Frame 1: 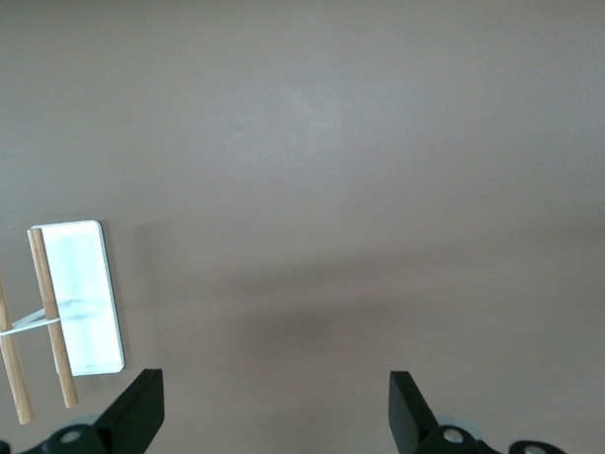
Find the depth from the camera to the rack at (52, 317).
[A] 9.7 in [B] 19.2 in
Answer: [B] 19.2 in
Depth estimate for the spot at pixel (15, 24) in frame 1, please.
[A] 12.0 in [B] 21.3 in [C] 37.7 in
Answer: [B] 21.3 in
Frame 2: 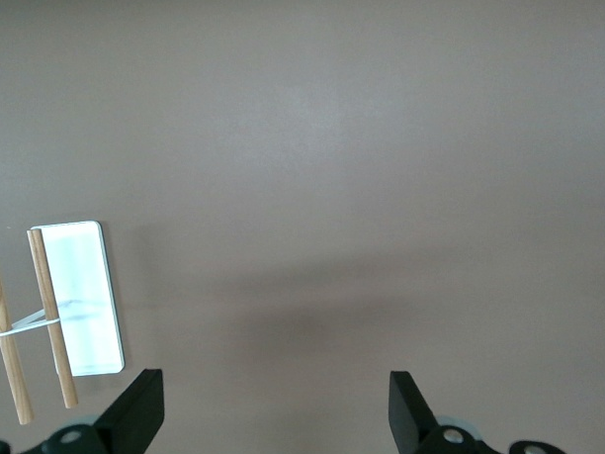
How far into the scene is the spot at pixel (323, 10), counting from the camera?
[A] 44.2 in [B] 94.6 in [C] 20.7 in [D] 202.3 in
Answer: [C] 20.7 in
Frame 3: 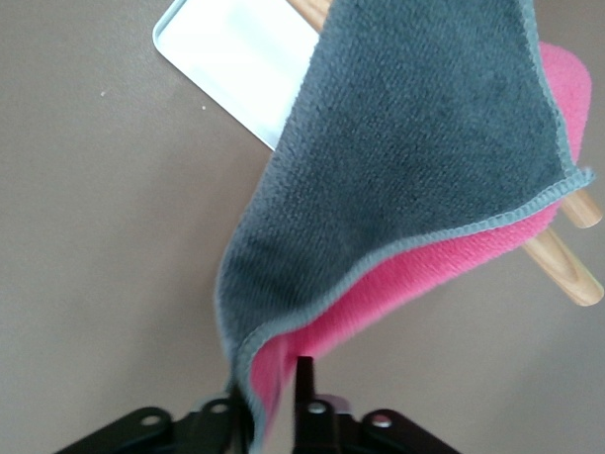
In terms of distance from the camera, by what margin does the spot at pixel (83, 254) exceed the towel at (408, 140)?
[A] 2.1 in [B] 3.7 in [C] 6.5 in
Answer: [B] 3.7 in
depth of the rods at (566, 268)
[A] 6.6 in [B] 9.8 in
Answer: [A] 6.6 in
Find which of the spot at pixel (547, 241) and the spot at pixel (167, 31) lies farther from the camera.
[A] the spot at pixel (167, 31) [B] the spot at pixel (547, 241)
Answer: [A] the spot at pixel (167, 31)
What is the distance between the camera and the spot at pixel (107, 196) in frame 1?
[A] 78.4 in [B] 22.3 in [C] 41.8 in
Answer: [B] 22.3 in
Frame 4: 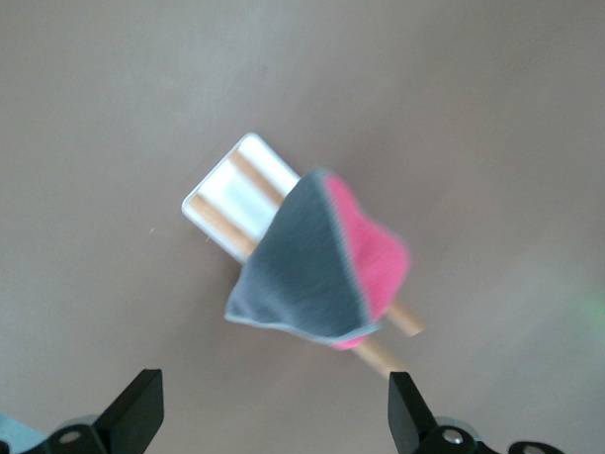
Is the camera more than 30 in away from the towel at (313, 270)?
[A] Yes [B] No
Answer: [B] No
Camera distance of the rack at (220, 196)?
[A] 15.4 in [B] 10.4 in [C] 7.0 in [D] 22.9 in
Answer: [A] 15.4 in
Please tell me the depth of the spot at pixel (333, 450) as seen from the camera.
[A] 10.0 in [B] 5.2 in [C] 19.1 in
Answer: [C] 19.1 in
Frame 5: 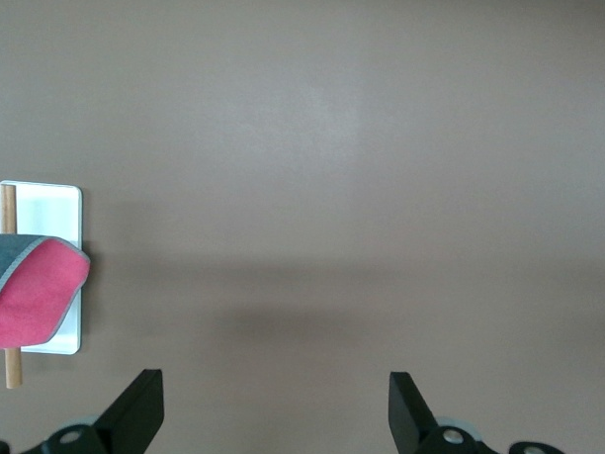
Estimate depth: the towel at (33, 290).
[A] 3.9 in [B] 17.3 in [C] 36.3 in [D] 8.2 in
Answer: [B] 17.3 in
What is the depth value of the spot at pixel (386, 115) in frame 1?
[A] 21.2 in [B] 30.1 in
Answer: [A] 21.2 in
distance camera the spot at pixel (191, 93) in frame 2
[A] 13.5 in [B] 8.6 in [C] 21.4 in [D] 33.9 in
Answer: [C] 21.4 in
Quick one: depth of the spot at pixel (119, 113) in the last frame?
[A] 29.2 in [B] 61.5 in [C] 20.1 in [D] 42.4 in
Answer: [C] 20.1 in
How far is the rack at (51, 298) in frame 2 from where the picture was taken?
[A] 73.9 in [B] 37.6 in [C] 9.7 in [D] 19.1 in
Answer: [D] 19.1 in
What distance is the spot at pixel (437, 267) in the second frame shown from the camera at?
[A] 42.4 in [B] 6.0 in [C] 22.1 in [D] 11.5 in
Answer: [C] 22.1 in
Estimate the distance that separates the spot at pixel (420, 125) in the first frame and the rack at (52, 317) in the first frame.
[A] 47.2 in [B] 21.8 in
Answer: [B] 21.8 in
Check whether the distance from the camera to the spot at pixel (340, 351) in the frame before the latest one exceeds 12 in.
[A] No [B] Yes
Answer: [B] Yes
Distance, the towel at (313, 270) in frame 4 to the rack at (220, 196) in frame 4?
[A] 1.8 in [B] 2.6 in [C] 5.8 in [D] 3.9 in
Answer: [C] 5.8 in
